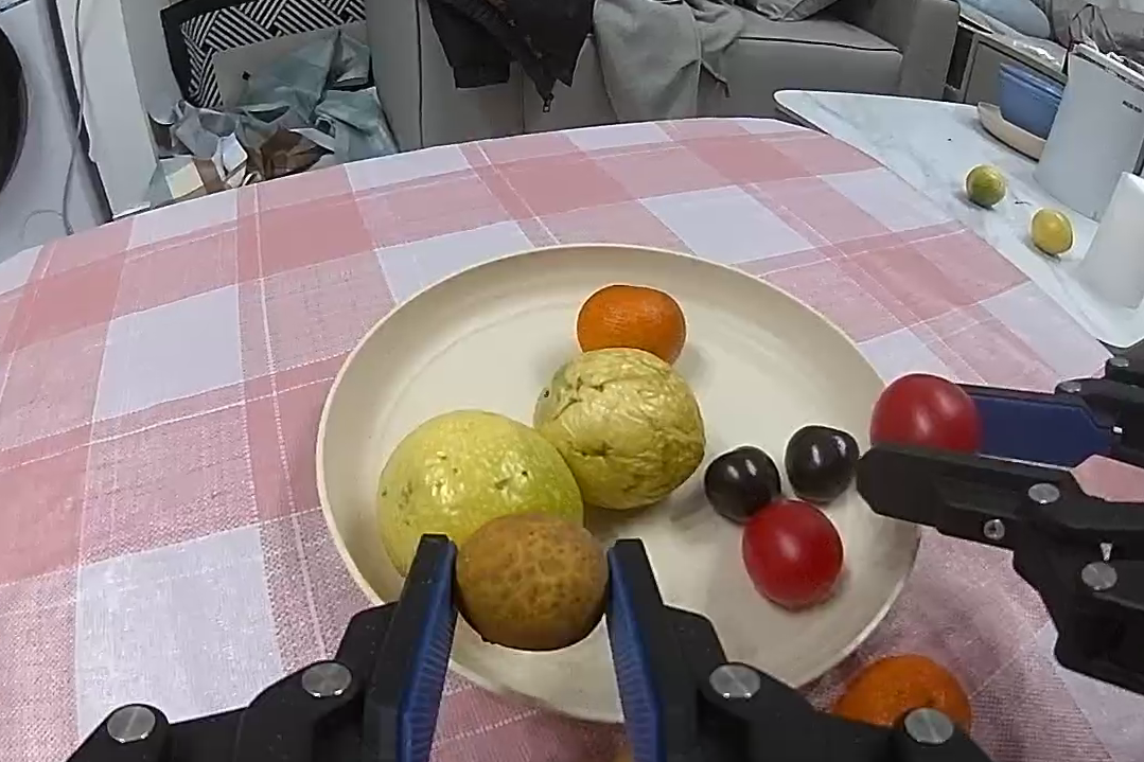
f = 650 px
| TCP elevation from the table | 5.7 cm |
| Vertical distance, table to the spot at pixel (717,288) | 2.0 cm |
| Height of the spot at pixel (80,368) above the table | 0.0 cm |
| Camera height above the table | 17.3 cm |
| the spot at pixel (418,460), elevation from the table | 5.2 cm |
